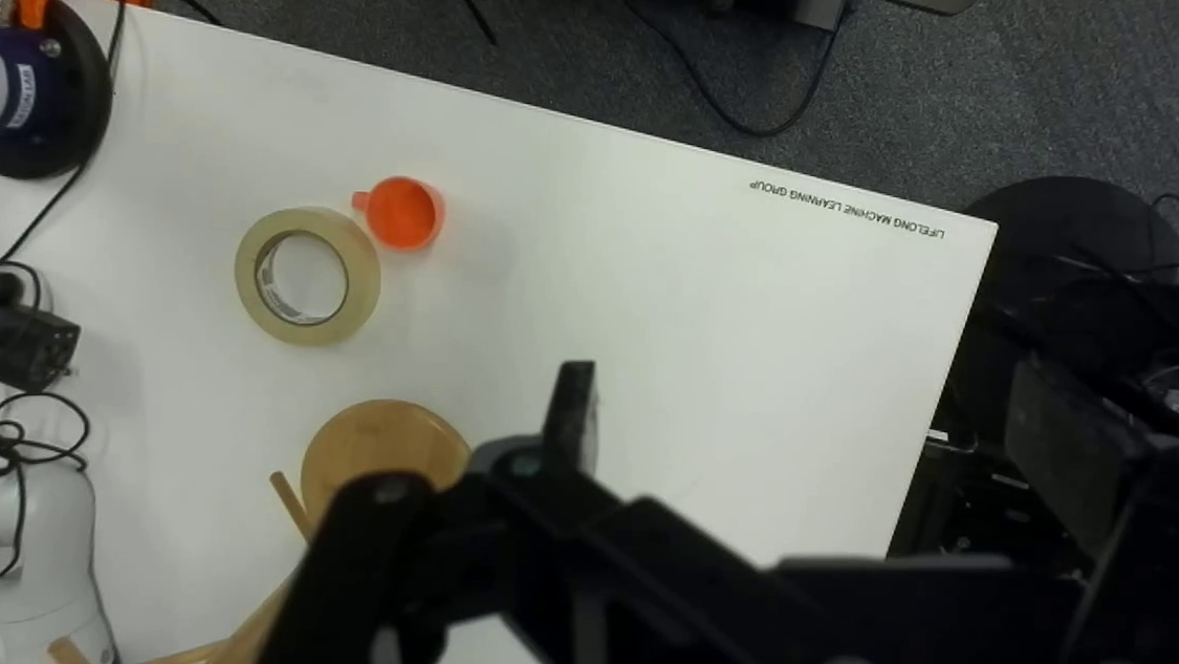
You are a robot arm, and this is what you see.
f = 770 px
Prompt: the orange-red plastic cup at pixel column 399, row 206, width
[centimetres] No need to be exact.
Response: 6 centimetres

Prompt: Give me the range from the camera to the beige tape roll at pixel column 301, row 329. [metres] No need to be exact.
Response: 0.64 metres

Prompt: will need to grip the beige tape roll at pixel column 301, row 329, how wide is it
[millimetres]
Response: 119 millimetres

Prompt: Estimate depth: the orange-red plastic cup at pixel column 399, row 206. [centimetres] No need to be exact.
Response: 62 centimetres

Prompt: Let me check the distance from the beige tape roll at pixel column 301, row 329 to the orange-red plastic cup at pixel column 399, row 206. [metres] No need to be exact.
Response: 0.13 metres

